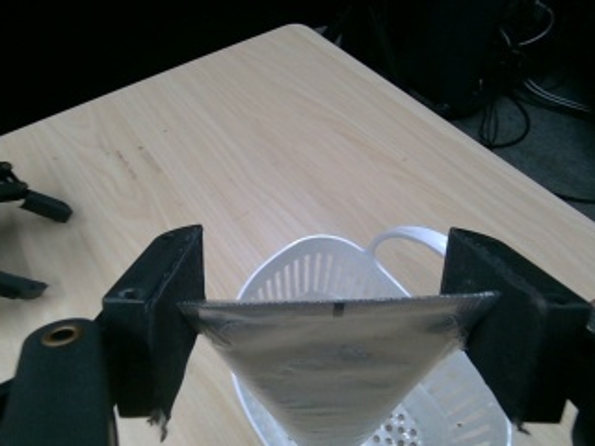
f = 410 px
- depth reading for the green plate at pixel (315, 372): Not in the image
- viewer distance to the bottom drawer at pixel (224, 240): Can't see any bottom drawer
